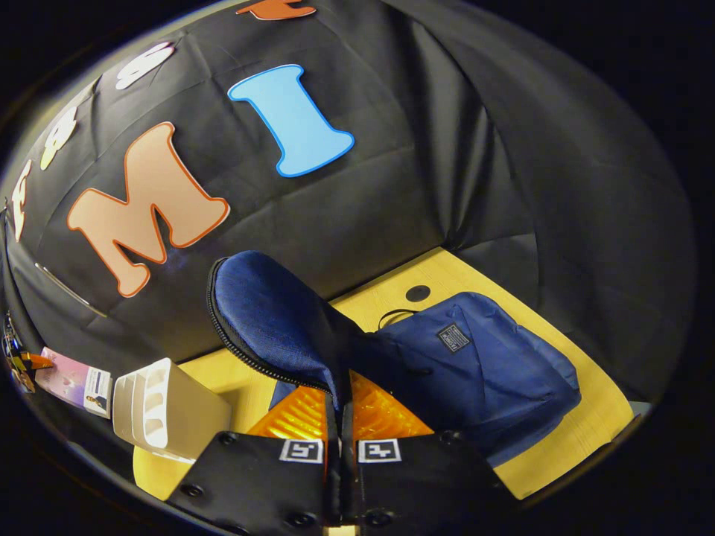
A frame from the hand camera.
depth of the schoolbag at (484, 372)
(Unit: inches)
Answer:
9.3 in
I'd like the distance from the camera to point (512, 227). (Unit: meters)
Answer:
0.540 m
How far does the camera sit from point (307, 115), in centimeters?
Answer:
33.6 cm
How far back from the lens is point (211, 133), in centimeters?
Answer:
29.9 cm
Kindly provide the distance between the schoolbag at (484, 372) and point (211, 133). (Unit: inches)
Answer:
23.4 in
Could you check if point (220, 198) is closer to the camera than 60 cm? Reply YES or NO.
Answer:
YES
